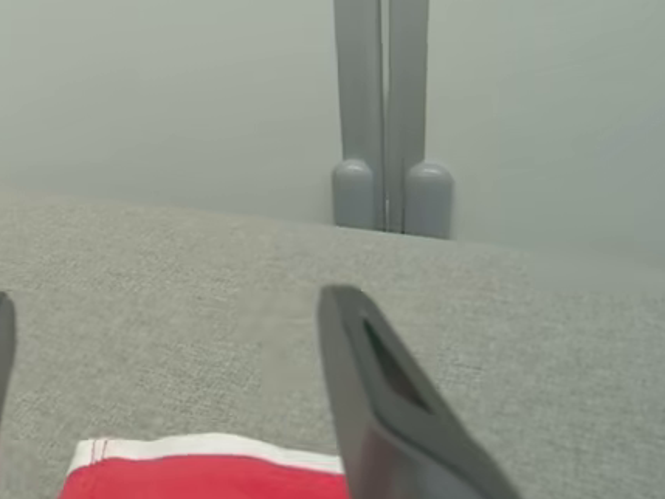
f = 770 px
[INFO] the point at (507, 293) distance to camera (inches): 14
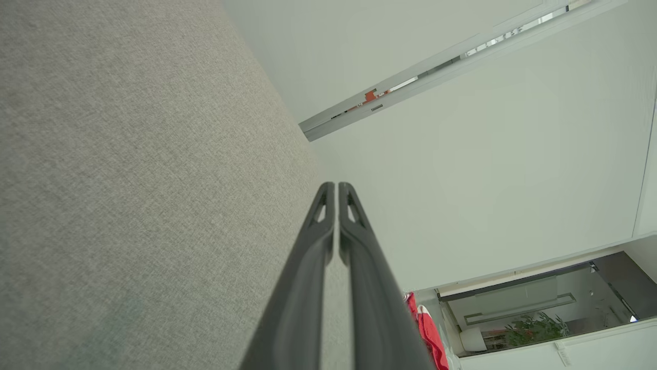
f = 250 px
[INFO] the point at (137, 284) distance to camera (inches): 6
